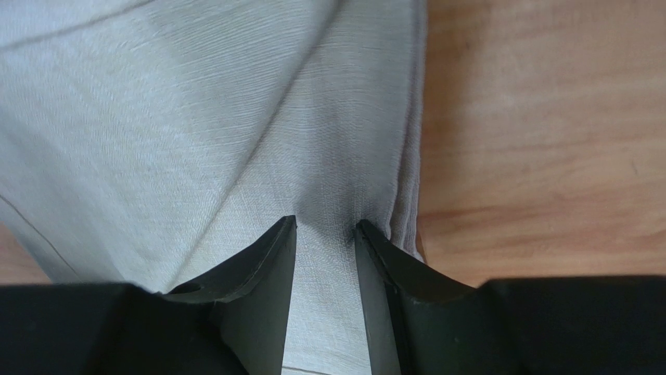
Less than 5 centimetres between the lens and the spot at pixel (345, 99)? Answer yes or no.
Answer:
No.
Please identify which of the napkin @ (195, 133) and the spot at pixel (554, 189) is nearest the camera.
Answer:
Pretty sure it's the spot at pixel (554, 189).
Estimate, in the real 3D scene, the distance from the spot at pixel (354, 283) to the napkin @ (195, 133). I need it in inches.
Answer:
Estimated: 4.2 inches.
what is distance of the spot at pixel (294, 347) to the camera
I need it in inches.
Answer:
The depth is 8.8 inches.
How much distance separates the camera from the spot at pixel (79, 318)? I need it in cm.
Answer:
The spot at pixel (79, 318) sits about 3.2 centimetres away.
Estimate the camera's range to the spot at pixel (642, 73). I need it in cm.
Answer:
Roughly 9.5 centimetres from the viewpoint.
